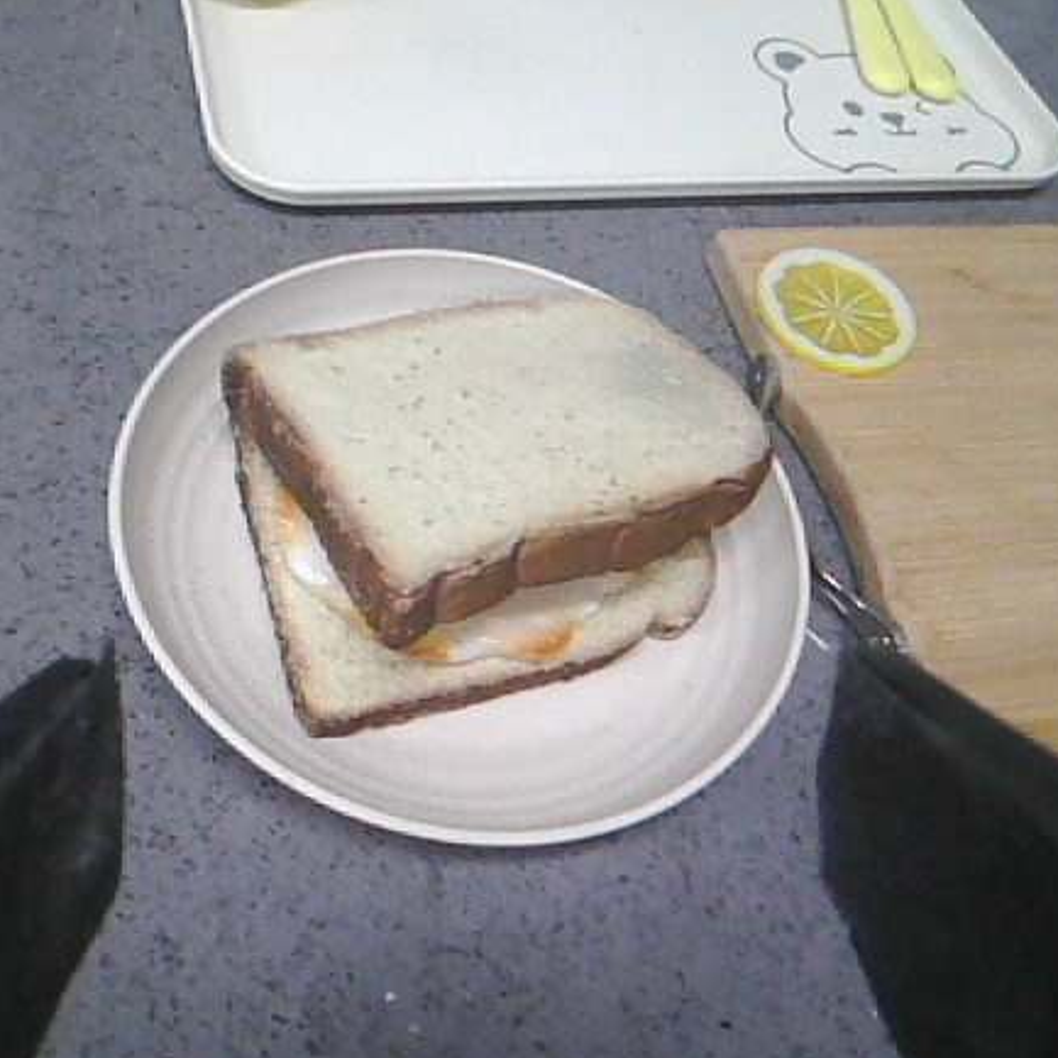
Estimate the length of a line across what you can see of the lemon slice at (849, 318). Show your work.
Real size ~ 6.0 cm
Edge pixels: (759, 273), (909, 349)
Apparent size = sqrt((909 - 759)**2 + (349 - 273)**2) = 168 px
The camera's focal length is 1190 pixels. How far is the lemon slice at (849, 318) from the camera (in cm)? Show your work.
Distance = focal length * real size / apparent size = 1190 * 6.0 / 168 = 42.5 cm
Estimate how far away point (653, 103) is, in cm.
51.4
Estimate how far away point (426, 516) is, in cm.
29.3
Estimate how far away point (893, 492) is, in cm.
38.6
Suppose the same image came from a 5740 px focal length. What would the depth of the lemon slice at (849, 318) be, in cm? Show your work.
Distance = focal length * real size / apparent size = 5740 * 6.0 / 168 = 205.0 cm
